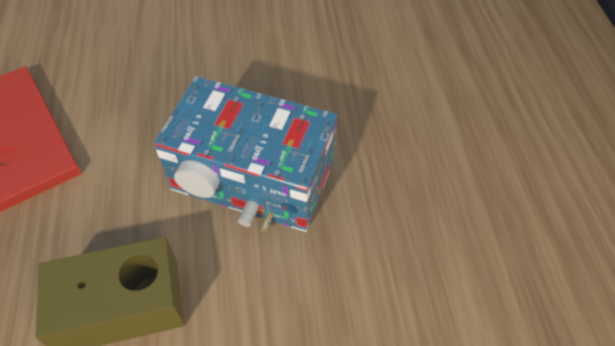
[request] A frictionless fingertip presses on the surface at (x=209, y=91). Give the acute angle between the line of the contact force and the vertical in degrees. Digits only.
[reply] 0
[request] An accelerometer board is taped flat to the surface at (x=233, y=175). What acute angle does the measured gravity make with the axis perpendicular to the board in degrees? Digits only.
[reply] 90
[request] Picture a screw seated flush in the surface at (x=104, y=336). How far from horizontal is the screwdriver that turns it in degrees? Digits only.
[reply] 0
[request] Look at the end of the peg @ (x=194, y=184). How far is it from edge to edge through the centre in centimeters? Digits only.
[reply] 3
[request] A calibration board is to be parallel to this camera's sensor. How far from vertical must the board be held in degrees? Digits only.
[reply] 56
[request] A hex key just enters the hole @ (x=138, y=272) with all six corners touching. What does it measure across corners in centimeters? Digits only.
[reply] 3
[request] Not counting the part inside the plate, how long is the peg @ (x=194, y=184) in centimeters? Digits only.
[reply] 1
